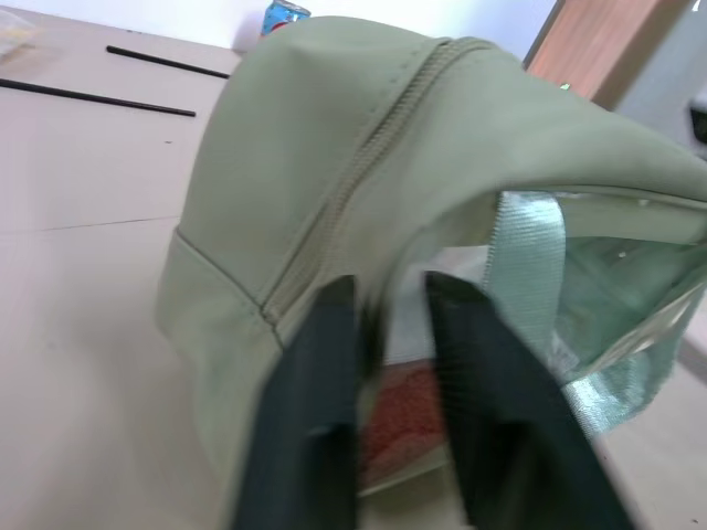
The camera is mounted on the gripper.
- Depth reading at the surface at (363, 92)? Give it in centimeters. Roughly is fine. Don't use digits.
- eleven centimetres
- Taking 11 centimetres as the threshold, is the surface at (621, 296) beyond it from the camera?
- yes
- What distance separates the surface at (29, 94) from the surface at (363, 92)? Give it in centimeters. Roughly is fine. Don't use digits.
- thirty-five centimetres
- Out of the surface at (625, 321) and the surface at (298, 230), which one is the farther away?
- the surface at (625, 321)
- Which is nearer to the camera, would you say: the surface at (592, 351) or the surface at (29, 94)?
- the surface at (592, 351)
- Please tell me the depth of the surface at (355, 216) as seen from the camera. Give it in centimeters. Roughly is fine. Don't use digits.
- eleven centimetres
